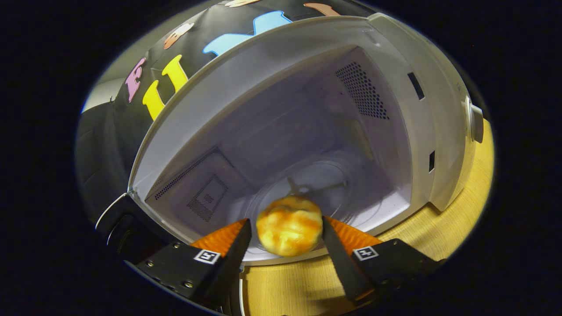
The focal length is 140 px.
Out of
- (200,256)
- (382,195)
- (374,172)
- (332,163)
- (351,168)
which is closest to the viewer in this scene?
(200,256)

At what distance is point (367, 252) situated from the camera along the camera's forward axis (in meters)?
0.061

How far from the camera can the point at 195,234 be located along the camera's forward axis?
0.449 feet

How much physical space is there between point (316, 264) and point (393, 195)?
133 millimetres

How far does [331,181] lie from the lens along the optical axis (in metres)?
0.204

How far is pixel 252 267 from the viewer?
0.573 feet

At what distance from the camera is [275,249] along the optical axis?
0.336ft

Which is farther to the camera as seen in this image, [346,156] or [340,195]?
[346,156]

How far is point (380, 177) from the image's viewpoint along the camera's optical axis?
0.150 metres

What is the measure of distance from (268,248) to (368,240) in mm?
86

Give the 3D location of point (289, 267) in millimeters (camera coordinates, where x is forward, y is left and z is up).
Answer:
(150, -6, -166)

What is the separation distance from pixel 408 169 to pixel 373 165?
77 millimetres

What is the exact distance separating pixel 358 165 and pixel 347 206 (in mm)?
73

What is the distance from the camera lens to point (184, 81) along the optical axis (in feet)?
1.117

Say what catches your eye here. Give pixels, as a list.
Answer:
- food (290, 226)

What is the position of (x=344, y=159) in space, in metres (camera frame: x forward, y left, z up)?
(0.215, -0.094, 0.008)

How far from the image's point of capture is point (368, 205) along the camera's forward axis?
13.5 cm

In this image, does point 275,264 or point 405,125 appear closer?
point 405,125
